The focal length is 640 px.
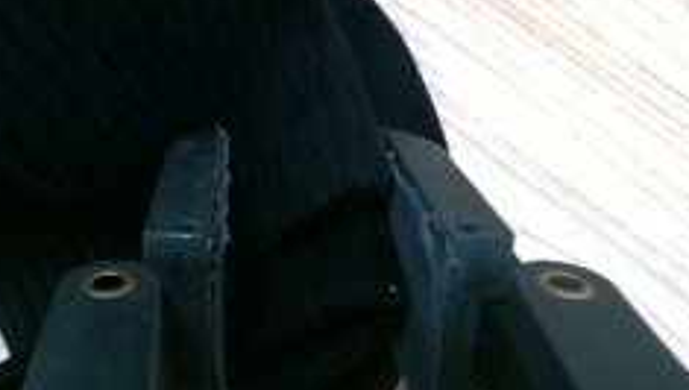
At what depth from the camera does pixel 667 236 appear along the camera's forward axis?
0.399 feet

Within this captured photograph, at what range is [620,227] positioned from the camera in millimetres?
122

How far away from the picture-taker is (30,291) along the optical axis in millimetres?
91

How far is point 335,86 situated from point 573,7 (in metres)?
0.065

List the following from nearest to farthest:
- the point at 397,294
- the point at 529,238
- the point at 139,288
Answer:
the point at 139,288 < the point at 397,294 < the point at 529,238

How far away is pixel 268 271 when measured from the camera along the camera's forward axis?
0.287 feet

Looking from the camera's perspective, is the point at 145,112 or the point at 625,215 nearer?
the point at 145,112

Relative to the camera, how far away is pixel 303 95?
0.297ft

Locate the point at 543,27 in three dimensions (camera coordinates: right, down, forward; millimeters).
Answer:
(38, -33, 130)

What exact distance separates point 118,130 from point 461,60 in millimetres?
72

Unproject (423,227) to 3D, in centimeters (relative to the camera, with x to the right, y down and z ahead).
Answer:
(0.9, 0.4, 7.6)

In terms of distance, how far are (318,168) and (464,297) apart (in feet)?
0.091

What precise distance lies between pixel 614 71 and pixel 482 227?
2.86 inches

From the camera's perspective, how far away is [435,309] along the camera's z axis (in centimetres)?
7.3

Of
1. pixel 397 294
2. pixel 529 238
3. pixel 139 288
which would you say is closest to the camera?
pixel 139 288

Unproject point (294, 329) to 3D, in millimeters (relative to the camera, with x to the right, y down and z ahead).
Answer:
(-7, 17, 83)

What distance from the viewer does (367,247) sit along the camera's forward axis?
8.7 centimetres

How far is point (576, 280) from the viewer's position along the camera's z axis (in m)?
0.069

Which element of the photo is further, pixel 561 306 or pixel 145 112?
pixel 145 112

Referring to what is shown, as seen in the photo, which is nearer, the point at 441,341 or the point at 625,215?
the point at 441,341

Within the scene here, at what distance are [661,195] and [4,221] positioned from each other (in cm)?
11.0

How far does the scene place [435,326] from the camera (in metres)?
0.073

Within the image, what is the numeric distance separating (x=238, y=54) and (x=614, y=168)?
0.243 ft
